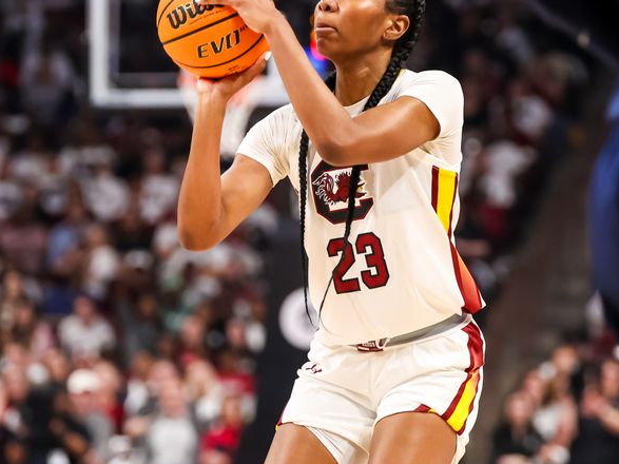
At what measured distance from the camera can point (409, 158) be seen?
26.1ft

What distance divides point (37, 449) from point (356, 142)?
1336cm

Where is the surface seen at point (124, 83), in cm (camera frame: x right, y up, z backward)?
(-149, 119, -2033)

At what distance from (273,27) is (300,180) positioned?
38.9 inches

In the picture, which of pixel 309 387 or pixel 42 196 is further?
pixel 42 196

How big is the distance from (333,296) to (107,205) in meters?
20.5

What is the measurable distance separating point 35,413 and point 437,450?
1316 centimetres

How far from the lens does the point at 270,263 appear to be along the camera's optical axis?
1852cm

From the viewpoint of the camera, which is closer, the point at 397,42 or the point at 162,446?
the point at 397,42

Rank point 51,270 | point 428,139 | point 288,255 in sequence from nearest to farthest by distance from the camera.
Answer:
1. point 428,139
2. point 288,255
3. point 51,270

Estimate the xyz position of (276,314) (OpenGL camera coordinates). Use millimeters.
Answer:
(-237, -601, -18306)

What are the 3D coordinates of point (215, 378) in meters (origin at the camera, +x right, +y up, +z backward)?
(-0.81, -1.27, -21.88)

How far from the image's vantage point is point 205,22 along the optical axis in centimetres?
781

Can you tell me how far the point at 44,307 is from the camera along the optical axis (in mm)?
25777

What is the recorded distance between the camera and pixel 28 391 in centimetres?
2067

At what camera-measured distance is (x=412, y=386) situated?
25.2 feet

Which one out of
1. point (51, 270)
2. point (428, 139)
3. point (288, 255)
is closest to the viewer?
point (428, 139)

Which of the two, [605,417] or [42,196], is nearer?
[605,417]

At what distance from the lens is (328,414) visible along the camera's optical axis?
786 centimetres

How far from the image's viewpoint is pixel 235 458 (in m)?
17.9

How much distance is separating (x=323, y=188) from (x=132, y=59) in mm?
12569

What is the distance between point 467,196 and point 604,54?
22.4 m

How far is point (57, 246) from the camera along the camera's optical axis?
2702 cm
